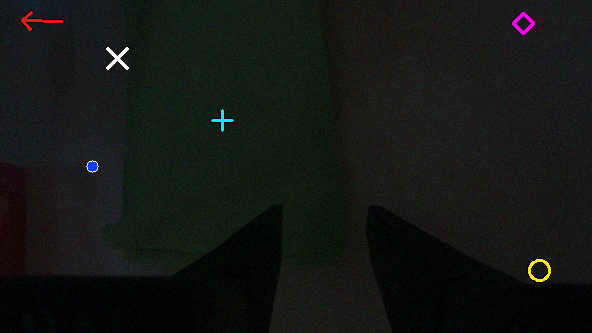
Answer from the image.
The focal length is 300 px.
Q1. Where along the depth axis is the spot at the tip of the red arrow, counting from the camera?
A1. 34.6 cm

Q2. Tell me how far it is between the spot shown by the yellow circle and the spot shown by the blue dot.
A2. 29.5 cm

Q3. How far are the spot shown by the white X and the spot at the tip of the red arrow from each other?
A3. 21.3 cm

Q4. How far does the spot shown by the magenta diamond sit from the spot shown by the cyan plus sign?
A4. 14.9 cm

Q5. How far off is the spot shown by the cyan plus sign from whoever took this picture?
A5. 17.6 cm

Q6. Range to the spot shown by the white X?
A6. 24.7 cm

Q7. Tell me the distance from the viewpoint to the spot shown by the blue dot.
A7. 24.6 cm

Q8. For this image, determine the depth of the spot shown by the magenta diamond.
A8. 11.8 cm

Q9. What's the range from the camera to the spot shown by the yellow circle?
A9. 10.6 cm

